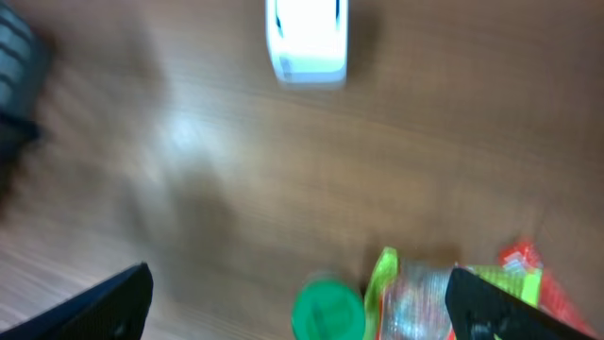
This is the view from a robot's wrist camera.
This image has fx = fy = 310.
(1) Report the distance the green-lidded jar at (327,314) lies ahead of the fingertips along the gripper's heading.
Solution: That'd be 117 millimetres.
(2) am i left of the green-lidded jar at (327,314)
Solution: yes
